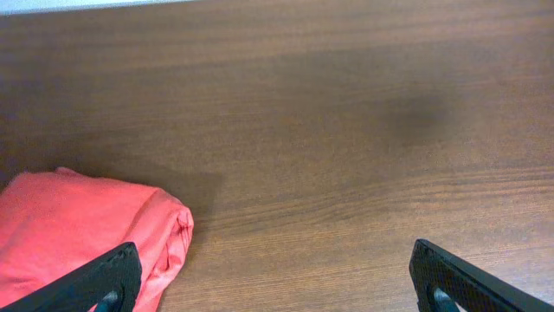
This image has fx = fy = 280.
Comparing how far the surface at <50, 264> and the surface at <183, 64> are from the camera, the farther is the surface at <183, 64>.
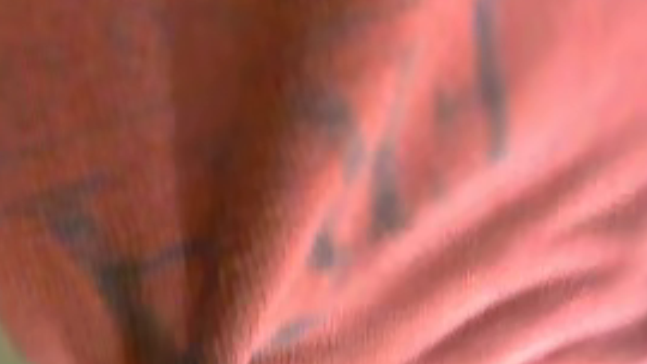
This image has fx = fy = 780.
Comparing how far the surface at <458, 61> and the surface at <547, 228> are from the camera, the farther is the surface at <547, 228>.
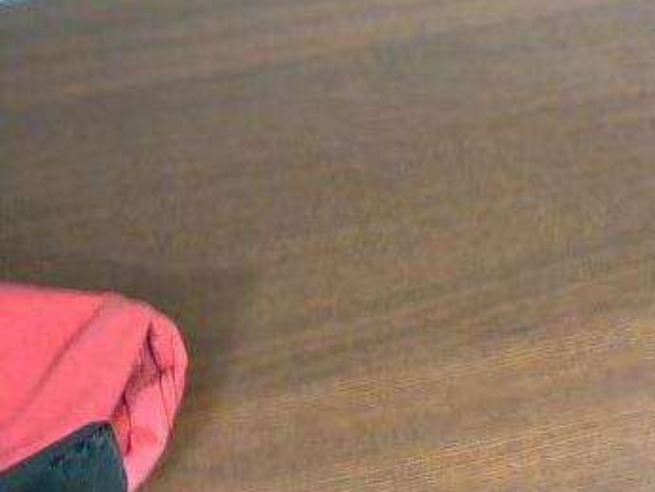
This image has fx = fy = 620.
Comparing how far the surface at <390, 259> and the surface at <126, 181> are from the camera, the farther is the surface at <126, 181>.
